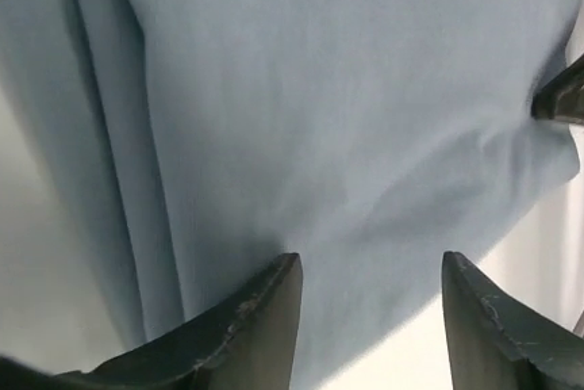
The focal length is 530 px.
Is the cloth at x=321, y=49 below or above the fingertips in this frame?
Above.
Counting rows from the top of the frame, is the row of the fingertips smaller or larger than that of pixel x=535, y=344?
Smaller.
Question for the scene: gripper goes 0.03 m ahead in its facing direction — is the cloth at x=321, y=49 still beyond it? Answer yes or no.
Yes.
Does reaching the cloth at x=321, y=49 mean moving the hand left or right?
Left.
